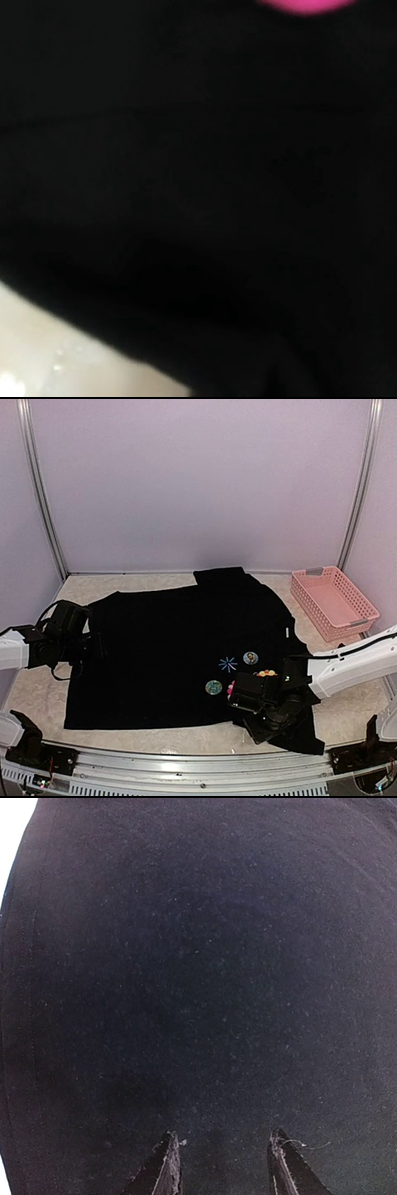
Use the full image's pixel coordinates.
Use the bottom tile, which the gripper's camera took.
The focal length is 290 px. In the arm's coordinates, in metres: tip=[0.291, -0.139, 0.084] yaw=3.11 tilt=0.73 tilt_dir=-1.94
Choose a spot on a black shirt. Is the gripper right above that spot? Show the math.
Black shirt: at (219, 979)
Spot straight below the gripper: (186, 1110)
Offset right in the picture ≈ 0.021 m
Offset up in the picture ≈ 0.082 m
Picture right, in the arm's axes = (cos(yaw), sin(yaw)) = (cos(3.11), sin(3.11)) = (-1.000, 0.032)
Picture up, in the arm's axes = (-sin(yaw), cos(yaw)) = (-0.032, -1.000)
Move = offset right × picture right + offset up × picture up = 0.021 × (-1.000, 0.032) + 0.082 × (-0.032, -1.000) = (-0.024, -0.081) m
Target = tip + move = (0.291, -0.139) + (-0.024, -0.081) = (0.267, -0.220) m
Length of the move = √((-0.024)² + (-0.081)²) = 0.084 m
Lined up (within 0.02 m)? 0.084 ≥ 0.02, so no
